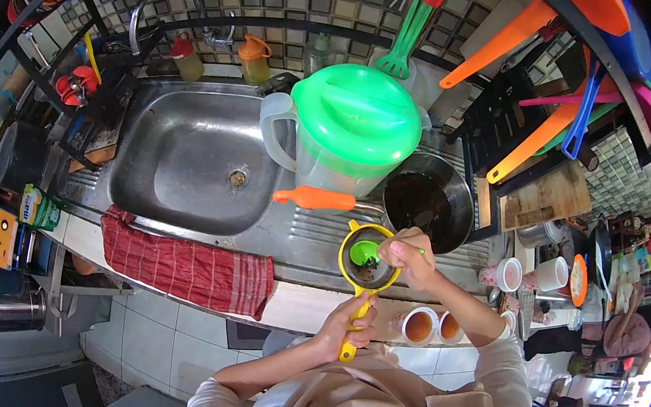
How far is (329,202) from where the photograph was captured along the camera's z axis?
1.073 ft

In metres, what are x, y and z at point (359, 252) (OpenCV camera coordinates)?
(0.057, 0.081, 0.406)

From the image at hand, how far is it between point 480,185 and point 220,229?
611 millimetres

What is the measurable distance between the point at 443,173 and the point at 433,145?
149 mm

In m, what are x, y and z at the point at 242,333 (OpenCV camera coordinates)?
(-0.442, 0.694, 1.147)

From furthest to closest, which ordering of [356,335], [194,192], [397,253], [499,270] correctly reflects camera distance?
[194,192], [499,270], [356,335], [397,253]

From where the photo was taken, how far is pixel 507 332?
27.6 centimetres

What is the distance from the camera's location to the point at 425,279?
9.97 inches

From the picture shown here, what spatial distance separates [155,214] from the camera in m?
0.540

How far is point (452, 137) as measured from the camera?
603 mm

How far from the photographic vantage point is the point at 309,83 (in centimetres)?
27.3

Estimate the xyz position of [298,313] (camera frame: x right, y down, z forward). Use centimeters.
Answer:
(-4.9, 19.8, 41.6)

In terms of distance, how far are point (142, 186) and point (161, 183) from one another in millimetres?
61

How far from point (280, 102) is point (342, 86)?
0.244ft

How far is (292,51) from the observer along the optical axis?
52.4 centimetres

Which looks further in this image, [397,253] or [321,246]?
[321,246]

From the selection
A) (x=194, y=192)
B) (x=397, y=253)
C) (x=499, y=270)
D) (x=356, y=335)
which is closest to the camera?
(x=397, y=253)

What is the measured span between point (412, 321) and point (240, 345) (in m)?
1.045

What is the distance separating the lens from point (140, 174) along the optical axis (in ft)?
1.829

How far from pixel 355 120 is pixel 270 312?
0.352m

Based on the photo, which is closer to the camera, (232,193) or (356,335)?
(356,335)

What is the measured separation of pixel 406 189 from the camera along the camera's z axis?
657mm

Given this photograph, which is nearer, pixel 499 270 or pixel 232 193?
pixel 499 270
